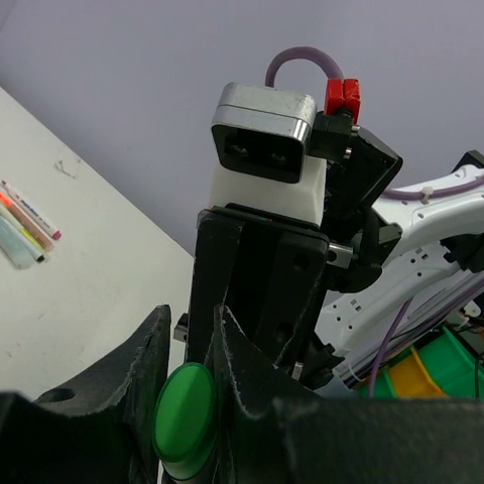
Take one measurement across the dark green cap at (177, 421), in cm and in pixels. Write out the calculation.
True size ~ 1.6 cm
Edges: (154, 421), (215, 421)
Size in pixels = 215 - 154 = 61 px
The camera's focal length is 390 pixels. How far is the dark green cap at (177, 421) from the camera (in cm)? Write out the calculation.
Depth = focal length * true size / size in pixels = 390 * 1.6 / 61 = 10.2 cm
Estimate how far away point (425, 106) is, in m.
0.699
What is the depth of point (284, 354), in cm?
18.5
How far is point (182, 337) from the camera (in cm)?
24.9
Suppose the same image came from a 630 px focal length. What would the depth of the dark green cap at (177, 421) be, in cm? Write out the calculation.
Depth = focal length * true size / size in pixels = 630 * 1.6 / 61 = 16.5 cm
